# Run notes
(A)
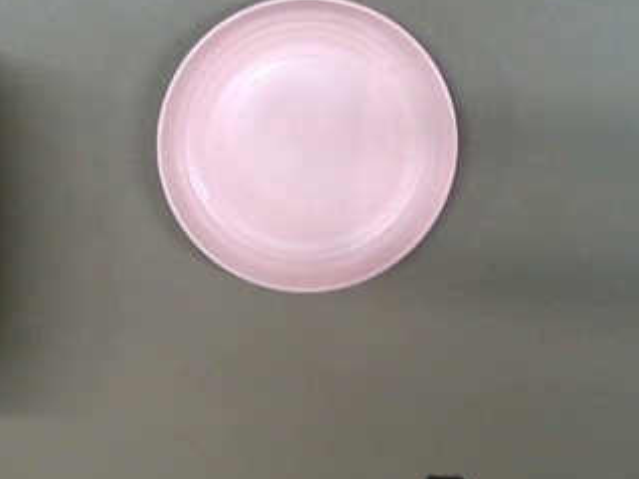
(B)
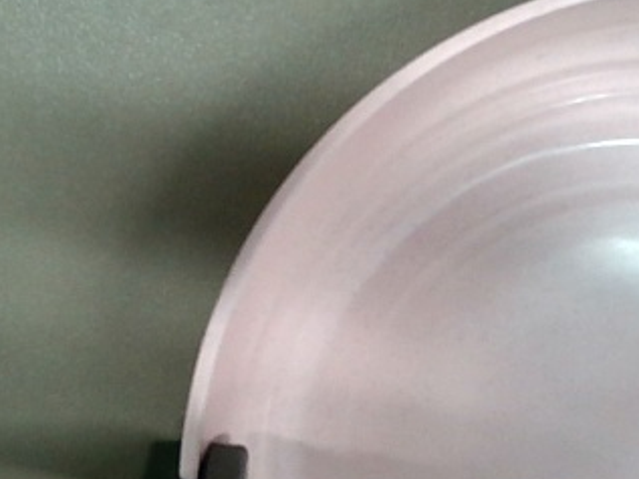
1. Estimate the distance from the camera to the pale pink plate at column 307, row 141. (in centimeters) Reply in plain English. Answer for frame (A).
54.1 centimetres.
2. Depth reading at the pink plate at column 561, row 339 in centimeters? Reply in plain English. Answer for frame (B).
18.0 centimetres.
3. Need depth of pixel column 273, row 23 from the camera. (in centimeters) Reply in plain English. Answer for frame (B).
Estimated at 15.6 centimetres.
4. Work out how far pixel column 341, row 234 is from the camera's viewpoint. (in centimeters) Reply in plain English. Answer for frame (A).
Looks like 55.8 centimetres.
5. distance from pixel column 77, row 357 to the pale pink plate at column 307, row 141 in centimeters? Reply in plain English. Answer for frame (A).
It comes to 23.9 centimetres.
